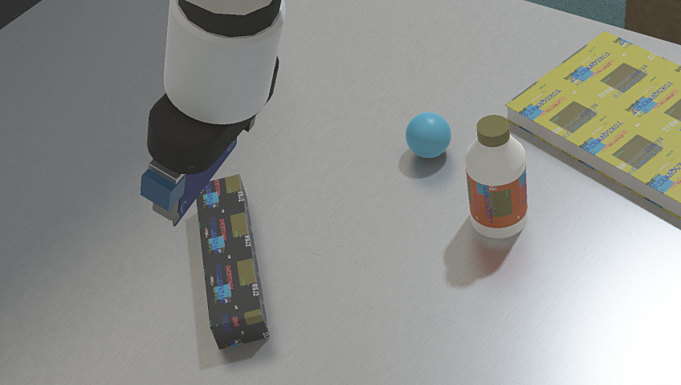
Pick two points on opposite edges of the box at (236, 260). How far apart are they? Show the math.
Actual size ~ 5.2 cm
Endpoints: (203, 266), (256, 257)
Size in the image = sqrt((256 - 203)**2 + (266 - 257)**2) = 54 px
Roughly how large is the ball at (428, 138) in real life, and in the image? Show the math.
Actual size ~ 4.7 cm
Endpoints: (428, 112), (428, 157)
Size in the image = 157 - 112 = 45 px
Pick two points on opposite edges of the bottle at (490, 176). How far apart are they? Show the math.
Actual size ~ 5.5 cm
Endpoints: (466, 177), (525, 175)
Size in the image = sqrt((525 - 466)**2 + (177 - 175)**2) = 59 px
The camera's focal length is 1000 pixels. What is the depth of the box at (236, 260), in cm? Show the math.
Depth = focal length * actual size / size in the image = 1000 * 5.2 / 54 = 96.3 cm
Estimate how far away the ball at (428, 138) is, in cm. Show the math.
Depth = focal length * actual size / size in the image = 1000 * 4.7 / 45 = 104.4 cm
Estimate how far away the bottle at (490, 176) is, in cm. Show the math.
Depth = focal length * actual size / size in the image = 1000 * 5.5 / 59 = 93.2 cm
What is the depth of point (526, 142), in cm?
107.6
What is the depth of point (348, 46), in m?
1.246
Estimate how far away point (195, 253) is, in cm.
103.8
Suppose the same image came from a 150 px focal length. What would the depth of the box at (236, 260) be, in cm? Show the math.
Depth = focal length * actual size / size in the image = 150 * 5.2 / 54 = 14.4 cm
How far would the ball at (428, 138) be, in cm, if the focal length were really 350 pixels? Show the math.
Depth = focal length * actual size / size in the image = 350 * 4.7 / 45 = 36.6 cm
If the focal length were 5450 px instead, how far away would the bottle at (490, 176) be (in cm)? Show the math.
Depth = focal length * actual size / size in the image = 5450 * 5.5 / 59 = 508.1 cm
